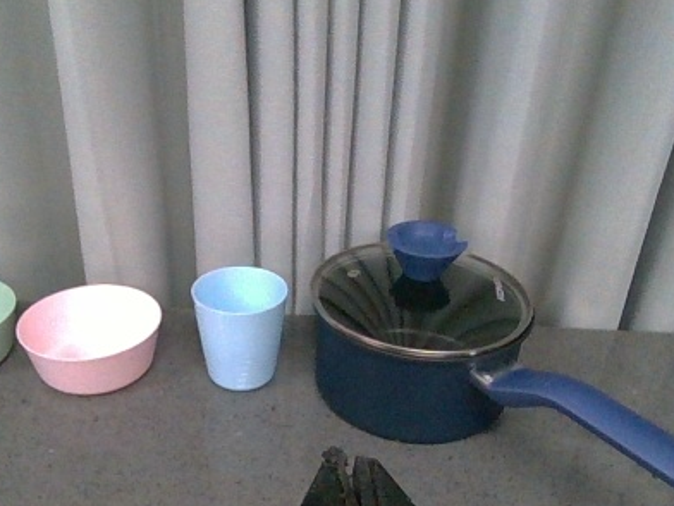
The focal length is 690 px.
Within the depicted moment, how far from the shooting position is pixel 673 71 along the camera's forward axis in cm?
54.6

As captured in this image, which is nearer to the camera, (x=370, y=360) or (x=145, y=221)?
(x=370, y=360)

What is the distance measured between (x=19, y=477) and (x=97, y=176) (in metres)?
0.26

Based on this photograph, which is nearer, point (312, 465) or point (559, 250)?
point (312, 465)

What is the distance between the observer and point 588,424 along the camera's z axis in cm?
39.8

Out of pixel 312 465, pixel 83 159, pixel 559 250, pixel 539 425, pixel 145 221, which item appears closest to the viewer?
pixel 312 465

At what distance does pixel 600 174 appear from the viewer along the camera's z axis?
614 mm

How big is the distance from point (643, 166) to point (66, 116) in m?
0.47

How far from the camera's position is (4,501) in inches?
16.54

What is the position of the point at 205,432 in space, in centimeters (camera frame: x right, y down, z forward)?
(-9.8, 13.4, 49.5)

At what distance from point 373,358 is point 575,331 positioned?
276mm

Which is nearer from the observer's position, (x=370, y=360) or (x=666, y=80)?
(x=370, y=360)

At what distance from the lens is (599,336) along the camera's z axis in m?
0.66

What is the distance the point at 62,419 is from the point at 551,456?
365mm

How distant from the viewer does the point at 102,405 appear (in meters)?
0.52

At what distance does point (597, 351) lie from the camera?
634 mm

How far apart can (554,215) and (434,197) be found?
116mm

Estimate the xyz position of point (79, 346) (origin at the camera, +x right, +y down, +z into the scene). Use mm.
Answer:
(-228, 83, 585)

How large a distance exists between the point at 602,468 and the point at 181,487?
29.7 centimetres

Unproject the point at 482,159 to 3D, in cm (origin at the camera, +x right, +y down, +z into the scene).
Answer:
(12.3, -7.8, 60.8)

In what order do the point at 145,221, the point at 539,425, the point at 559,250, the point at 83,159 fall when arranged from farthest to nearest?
the point at 559,250
the point at 145,221
the point at 83,159
the point at 539,425

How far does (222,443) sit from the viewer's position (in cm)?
48.7

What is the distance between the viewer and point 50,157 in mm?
621
